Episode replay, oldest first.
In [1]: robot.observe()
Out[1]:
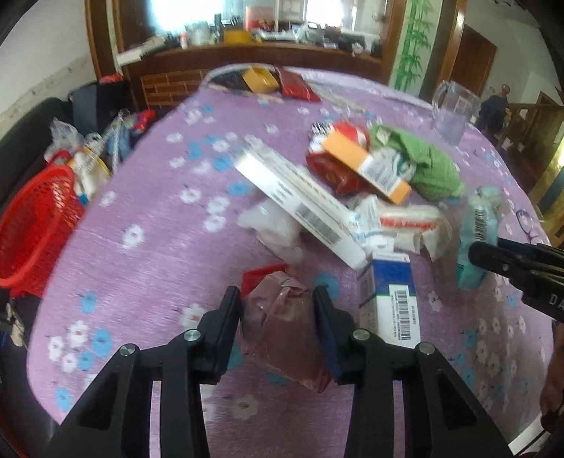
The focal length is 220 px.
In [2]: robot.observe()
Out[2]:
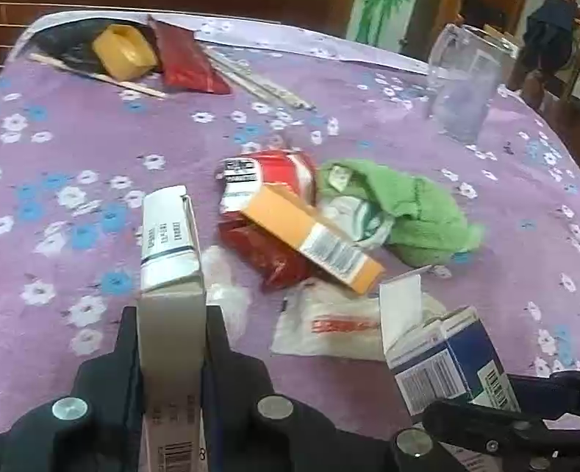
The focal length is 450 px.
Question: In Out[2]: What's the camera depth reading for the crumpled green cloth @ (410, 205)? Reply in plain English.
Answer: Approximately 14.2 in.

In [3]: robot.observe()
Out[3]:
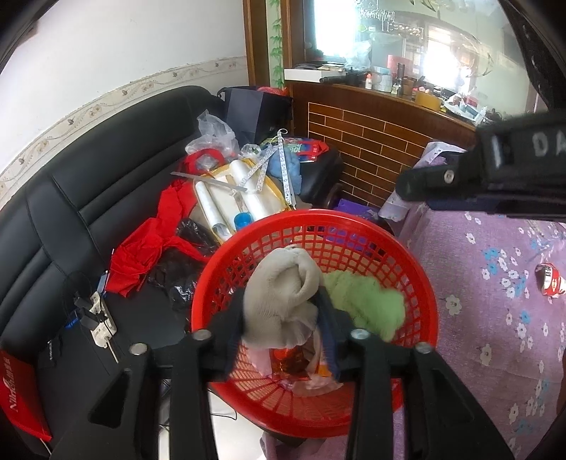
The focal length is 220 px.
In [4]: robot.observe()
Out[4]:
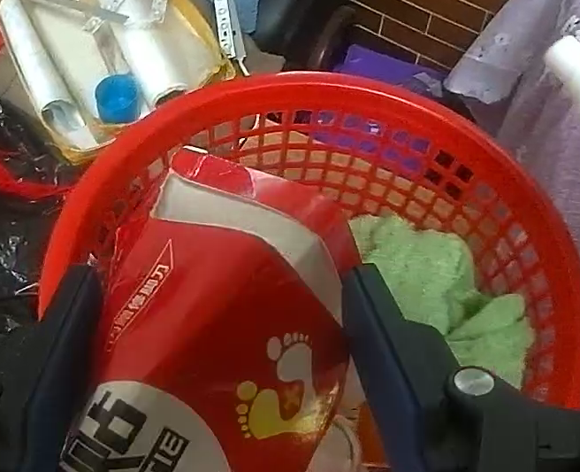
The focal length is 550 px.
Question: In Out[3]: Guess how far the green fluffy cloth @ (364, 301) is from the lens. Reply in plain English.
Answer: Approximately 7.1 in.

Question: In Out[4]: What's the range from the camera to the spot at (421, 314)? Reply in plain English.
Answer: It's roughly 8.5 in from the lens.

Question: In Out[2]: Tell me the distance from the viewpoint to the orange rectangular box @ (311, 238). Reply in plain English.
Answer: 12.1 in or so.

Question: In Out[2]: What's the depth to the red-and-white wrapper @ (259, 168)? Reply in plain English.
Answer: It's roughly 14.4 in from the lens.

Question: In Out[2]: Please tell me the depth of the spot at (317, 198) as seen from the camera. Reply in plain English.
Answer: Maybe 14.6 in.

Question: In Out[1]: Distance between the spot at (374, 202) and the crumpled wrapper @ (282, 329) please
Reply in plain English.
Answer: Looks like 5.0 in.

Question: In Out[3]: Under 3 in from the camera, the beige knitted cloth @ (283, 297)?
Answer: no

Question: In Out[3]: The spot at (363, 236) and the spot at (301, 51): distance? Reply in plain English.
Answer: ~44.0 in

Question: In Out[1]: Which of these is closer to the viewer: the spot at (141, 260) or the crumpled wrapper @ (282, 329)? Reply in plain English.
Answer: That's the crumpled wrapper @ (282, 329).

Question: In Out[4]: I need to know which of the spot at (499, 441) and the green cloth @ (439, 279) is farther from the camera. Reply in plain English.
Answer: the green cloth @ (439, 279)

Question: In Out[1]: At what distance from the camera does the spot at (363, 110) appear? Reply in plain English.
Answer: The depth is 16.4 in.

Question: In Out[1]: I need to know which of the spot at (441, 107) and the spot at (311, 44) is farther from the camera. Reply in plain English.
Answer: I think the spot at (311, 44).

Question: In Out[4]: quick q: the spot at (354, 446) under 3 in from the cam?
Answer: no

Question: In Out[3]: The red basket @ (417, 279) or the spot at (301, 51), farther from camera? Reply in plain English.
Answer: The spot at (301, 51), it's more distant.

